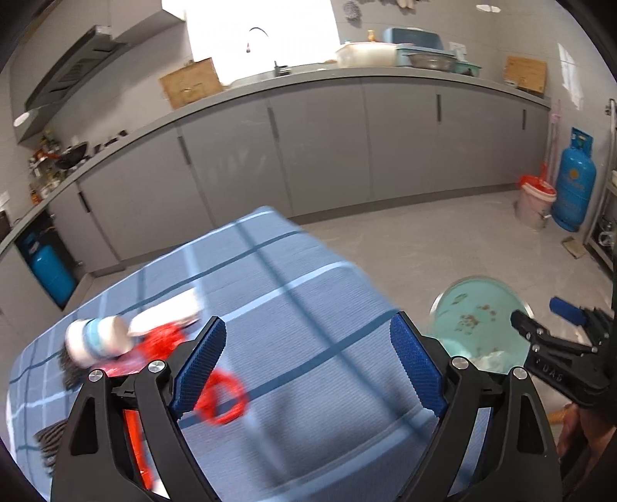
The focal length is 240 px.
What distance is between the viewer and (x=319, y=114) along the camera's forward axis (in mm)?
937

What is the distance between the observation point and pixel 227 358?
0.767 ft

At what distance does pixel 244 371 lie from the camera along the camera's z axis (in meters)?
0.22

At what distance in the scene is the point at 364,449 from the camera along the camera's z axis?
0.14m

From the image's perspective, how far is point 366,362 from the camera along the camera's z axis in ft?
0.68

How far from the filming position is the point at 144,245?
125.3 cm

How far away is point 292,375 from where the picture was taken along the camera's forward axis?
8.26 inches

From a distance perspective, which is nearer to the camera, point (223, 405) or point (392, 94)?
point (223, 405)

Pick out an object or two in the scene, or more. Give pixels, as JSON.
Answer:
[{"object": "toppled white cup", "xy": [96, 340]}]

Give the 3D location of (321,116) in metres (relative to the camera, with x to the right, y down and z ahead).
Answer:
(0.071, -0.612, 0.944)

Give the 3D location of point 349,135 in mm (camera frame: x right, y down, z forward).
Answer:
(203, -553, 1010)

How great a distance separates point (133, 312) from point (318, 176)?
1.01m

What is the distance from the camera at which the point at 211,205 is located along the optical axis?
116.2cm

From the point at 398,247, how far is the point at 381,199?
1.077 ft

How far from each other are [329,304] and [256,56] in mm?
1626

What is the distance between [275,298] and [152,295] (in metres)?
0.22

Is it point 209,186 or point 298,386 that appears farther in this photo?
point 209,186

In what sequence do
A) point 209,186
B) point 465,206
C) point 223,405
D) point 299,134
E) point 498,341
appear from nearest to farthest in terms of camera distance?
point 223,405
point 498,341
point 299,134
point 209,186
point 465,206
